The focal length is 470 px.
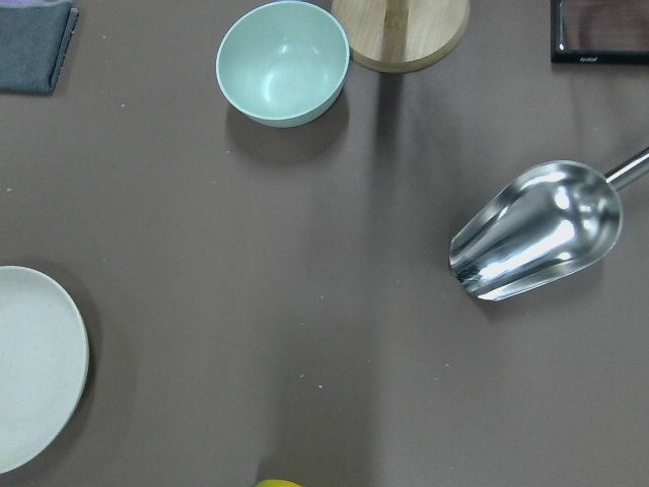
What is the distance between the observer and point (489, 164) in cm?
46.5

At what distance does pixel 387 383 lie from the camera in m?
0.429

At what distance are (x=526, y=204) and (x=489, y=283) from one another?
0.079m

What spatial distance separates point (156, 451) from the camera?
44.3cm

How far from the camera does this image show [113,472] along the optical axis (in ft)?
1.456

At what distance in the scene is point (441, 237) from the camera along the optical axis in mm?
454

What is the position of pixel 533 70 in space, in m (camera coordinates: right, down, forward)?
(0.214, -0.176, 0.482)

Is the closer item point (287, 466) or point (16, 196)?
point (287, 466)

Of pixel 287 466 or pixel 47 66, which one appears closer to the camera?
pixel 287 466

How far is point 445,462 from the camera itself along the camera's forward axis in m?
0.406

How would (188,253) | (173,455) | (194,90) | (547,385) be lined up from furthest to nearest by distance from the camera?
(194,90) > (188,253) > (173,455) > (547,385)

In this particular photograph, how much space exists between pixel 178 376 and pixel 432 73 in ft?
1.327

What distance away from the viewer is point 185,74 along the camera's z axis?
1.775ft

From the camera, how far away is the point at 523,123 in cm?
47.0

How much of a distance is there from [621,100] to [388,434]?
15.44 inches

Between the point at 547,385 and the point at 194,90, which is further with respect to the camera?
the point at 194,90

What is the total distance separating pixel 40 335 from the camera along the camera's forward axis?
0.485 m

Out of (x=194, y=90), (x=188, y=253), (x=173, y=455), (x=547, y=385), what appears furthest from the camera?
(x=194, y=90)

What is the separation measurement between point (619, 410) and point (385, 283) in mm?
224

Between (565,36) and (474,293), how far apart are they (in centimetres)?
28.5

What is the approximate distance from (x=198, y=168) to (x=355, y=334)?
0.803 ft

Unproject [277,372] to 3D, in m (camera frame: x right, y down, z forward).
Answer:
(-0.046, 0.124, 0.445)

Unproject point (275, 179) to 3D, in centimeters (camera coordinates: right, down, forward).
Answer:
(-5.3, -6.6, 49.4)
